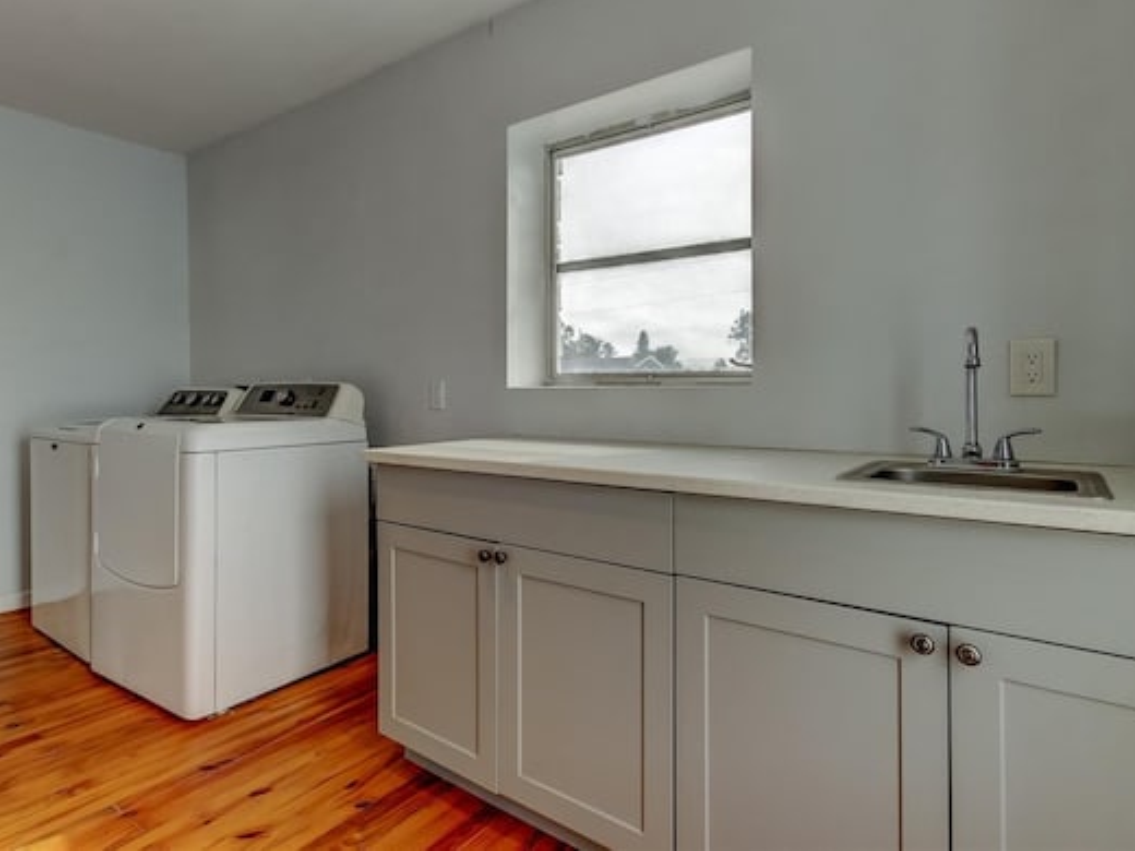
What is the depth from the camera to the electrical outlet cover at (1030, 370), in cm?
144.5
